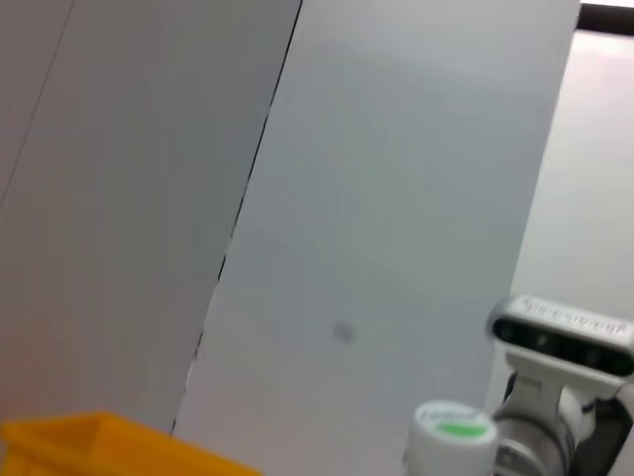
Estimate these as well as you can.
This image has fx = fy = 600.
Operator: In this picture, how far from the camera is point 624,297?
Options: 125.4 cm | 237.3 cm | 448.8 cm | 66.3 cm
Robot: 237.3 cm
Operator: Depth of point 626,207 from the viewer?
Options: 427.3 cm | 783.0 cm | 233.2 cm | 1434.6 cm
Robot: 233.2 cm
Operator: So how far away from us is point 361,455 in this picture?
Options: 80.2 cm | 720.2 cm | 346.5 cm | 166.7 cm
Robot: 80.2 cm
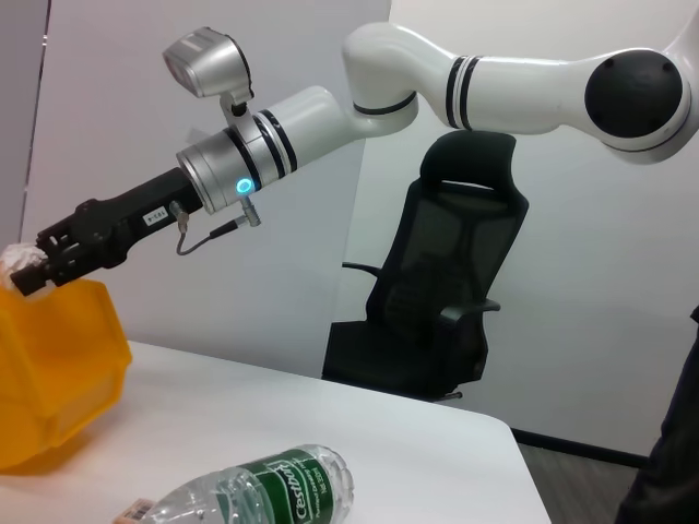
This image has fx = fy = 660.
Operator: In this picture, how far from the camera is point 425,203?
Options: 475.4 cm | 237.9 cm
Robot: 237.9 cm
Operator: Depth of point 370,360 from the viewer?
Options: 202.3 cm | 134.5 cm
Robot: 202.3 cm
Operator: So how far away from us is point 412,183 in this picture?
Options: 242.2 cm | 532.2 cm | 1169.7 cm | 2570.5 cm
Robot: 242.2 cm
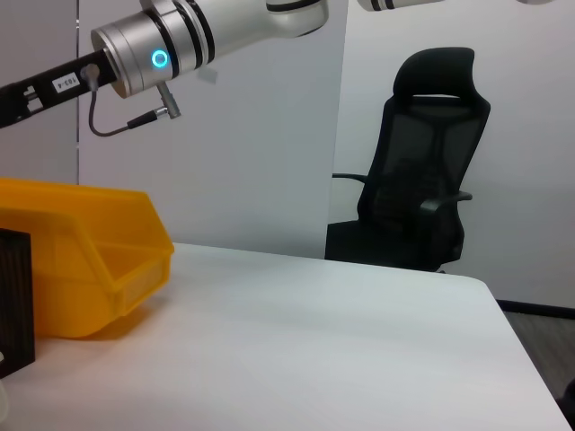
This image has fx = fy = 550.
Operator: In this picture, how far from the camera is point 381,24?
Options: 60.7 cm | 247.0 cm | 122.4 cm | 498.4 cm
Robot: 247.0 cm
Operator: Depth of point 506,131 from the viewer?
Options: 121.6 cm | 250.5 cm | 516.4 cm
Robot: 250.5 cm
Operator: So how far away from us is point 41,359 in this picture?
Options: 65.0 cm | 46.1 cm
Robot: 46.1 cm
